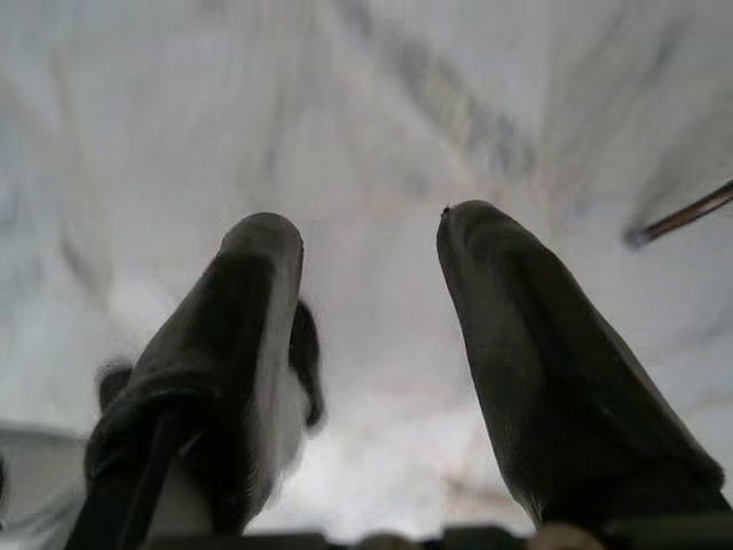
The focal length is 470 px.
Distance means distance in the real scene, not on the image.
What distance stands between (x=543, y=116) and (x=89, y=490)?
684 mm

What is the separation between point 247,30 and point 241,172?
0.195 m

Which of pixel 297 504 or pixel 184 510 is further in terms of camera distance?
pixel 297 504

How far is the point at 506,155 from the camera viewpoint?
2.085 feet

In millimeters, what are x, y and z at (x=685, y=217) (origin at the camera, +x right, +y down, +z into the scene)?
(422, -67, 603)

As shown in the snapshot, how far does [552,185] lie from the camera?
638 mm

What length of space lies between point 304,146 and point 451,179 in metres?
0.208

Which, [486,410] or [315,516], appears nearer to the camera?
[486,410]

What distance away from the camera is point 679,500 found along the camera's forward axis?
64 millimetres

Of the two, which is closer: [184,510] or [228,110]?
[184,510]

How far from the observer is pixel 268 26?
0.630m

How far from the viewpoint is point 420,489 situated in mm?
648

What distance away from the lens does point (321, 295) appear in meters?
0.637

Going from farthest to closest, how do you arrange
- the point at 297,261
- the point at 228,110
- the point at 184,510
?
the point at 228,110
the point at 297,261
the point at 184,510

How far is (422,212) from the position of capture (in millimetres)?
633

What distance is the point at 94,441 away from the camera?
7.0 centimetres

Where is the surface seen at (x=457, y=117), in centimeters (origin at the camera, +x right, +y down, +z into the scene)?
(12.6, -20.8, 63.4)

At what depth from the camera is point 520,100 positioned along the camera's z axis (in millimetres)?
637

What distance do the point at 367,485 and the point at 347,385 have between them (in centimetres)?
14.6

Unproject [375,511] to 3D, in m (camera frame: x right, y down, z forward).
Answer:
(0.013, 0.346, 0.650)

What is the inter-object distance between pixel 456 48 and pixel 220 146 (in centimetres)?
35.3

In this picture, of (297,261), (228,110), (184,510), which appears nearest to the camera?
(184,510)

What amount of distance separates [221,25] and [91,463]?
0.686 metres
